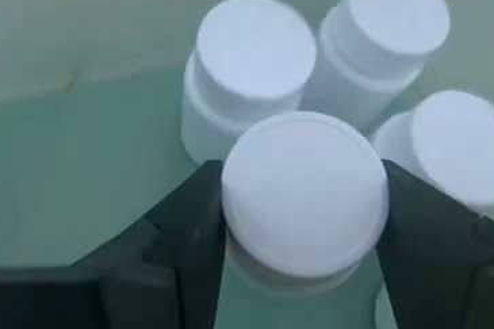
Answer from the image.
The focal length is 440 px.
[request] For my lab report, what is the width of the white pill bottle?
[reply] That'd be about 35 millimetres.
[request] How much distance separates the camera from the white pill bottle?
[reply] About 93 millimetres from the camera.
